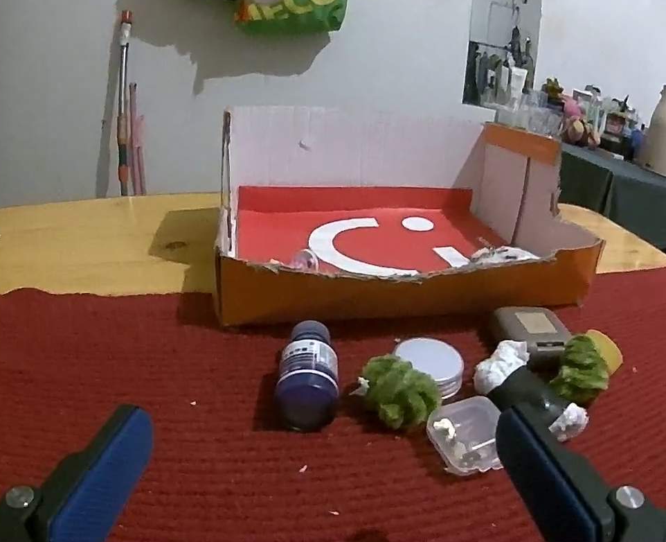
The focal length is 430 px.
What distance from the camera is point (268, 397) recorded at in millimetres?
205

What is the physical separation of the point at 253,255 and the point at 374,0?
1.236 m

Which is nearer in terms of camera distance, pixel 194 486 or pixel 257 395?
pixel 194 486

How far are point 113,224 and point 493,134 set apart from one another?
427 millimetres

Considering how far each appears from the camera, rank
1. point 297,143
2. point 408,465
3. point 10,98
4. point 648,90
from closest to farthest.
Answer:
point 408,465, point 297,143, point 10,98, point 648,90

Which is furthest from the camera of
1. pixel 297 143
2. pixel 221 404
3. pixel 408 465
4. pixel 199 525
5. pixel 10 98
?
pixel 10 98

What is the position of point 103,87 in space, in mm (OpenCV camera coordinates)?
(-756, -615, 1171)

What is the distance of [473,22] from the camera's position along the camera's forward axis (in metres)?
1.318

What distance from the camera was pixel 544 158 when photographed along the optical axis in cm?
35.5

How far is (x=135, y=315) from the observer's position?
10.17 inches

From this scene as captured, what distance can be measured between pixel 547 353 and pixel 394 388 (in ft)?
0.351

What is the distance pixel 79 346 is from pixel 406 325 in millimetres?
209

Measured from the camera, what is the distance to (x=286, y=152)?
16.51 inches

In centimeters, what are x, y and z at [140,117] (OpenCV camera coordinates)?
(-63.4, -51.2, 124.1)

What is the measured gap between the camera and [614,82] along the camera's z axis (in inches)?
55.38

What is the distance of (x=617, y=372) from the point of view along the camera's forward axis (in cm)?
23.3

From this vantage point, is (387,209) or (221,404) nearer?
(221,404)

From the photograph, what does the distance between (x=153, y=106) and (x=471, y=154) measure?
1152mm

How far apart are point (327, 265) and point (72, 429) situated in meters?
0.224

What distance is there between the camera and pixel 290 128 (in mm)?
411

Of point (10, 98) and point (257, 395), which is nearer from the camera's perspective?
point (257, 395)

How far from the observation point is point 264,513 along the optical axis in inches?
5.73

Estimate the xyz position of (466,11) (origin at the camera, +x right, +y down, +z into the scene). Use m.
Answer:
(0.474, -0.916, 1.246)
